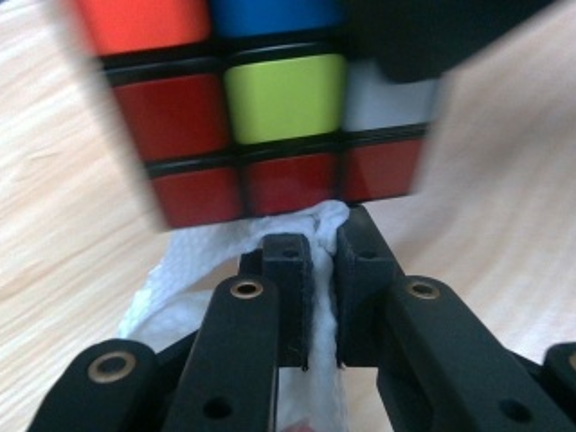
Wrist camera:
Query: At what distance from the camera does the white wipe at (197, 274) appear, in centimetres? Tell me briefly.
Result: That's 12.3 centimetres.
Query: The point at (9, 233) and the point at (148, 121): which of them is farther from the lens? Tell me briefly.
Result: My answer is the point at (9, 233).
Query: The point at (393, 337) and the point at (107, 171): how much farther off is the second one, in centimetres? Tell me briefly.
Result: 10.5 centimetres, approximately.
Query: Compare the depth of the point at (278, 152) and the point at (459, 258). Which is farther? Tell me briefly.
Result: Looks like the point at (459, 258).
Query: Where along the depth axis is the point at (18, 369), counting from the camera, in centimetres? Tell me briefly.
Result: 12.8 centimetres.
